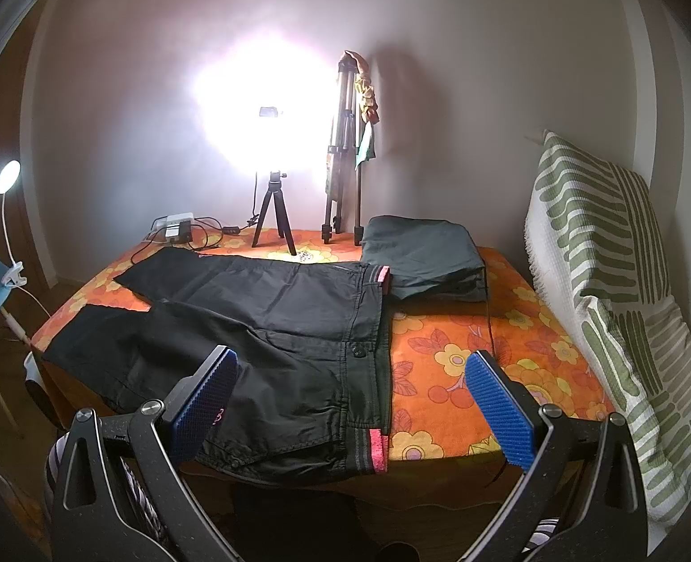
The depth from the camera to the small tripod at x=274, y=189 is fifty-nine centimetres.
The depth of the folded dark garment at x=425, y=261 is fifty centimetres.
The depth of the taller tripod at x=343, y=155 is sixty-one centimetres.
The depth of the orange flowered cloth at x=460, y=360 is thirty-six centimetres.
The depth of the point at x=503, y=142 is fifty-nine centimetres.
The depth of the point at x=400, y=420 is twenty-seven centimetres.
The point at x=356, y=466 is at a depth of twenty-two centimetres.
